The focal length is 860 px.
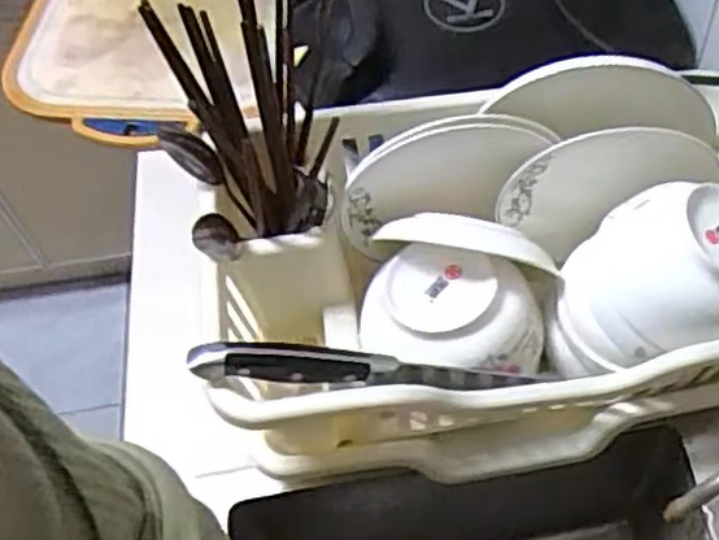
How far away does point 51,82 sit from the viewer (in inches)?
37.51

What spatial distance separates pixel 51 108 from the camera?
3.039 ft

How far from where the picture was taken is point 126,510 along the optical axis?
0.35 meters

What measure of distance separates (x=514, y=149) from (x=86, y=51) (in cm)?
56.1

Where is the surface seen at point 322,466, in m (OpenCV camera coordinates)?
(-0.024, 0.143, 0.641)

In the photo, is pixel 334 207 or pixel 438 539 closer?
pixel 334 207

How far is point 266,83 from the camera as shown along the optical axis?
2.121ft

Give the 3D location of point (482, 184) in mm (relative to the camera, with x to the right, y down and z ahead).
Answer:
(93, -64, 638)

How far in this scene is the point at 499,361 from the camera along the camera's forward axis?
61.5 centimetres

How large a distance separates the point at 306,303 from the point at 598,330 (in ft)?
0.75

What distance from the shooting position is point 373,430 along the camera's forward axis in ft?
2.19

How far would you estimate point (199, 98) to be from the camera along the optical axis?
64.9 centimetres

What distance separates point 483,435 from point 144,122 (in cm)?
47.0

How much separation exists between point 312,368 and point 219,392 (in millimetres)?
57

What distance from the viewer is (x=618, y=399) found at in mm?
627

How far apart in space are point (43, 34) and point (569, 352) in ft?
2.15

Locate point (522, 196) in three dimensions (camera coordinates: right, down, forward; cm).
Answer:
(12.8, -5.7, 66.3)

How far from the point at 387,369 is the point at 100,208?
103.1 cm

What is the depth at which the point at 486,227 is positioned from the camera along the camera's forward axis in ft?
2.02
